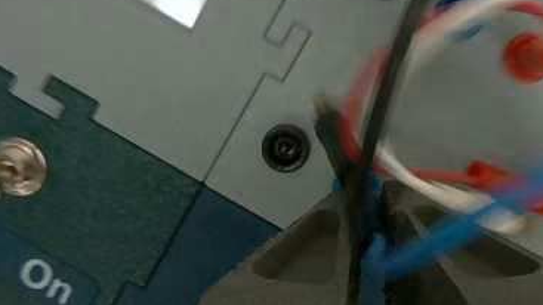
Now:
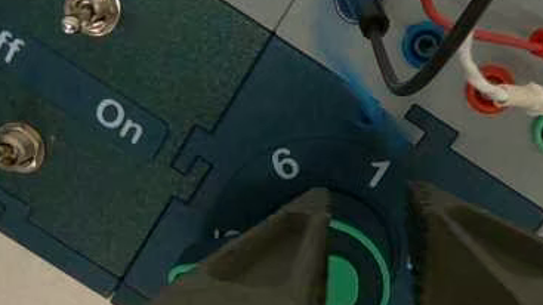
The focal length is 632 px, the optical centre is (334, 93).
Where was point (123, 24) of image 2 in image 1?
[49, 182]
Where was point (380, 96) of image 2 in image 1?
hidden
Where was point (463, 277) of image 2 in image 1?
on the gripper
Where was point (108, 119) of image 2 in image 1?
[34, 279]
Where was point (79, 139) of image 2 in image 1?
[3, 303]
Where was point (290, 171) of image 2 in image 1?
out of view
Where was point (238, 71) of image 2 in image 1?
[169, 224]
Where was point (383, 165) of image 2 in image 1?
out of view
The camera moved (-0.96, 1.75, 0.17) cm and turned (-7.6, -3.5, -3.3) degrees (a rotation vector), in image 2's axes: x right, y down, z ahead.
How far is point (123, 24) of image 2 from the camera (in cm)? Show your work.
In image 1: (49, 182)
Lens distortion: small
Without the rotation = (49, 182) rotated by (7.6, 3.5, 3.3) degrees = (94, 82)
Shift in y = 82 - 24 = 58 px
Pixels from centre = 82 - 93 = -11 px
Depth = (focal length * move down - pixels from centre * move ahead) / shift = (632 * 1.75 - (-11) * 0.17) / 58 = (1106 - (-1.87)) / 58 = 1107.87 / 58 = 19.1 cm
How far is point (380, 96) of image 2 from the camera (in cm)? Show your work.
In image 1: hidden, so can't triangulate
Depth by eye ~ 18.6 cm
